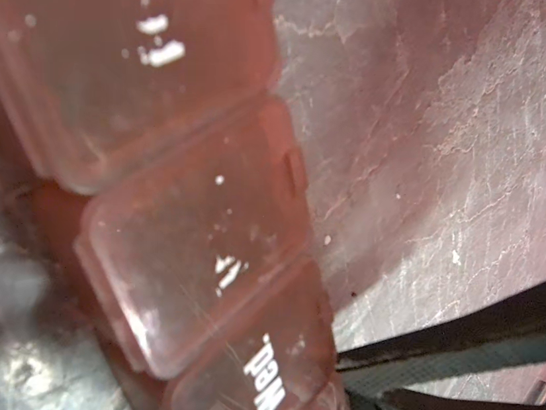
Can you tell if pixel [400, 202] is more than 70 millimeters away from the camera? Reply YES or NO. YES
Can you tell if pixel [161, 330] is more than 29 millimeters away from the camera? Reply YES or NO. YES
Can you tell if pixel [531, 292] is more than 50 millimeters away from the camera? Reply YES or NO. YES
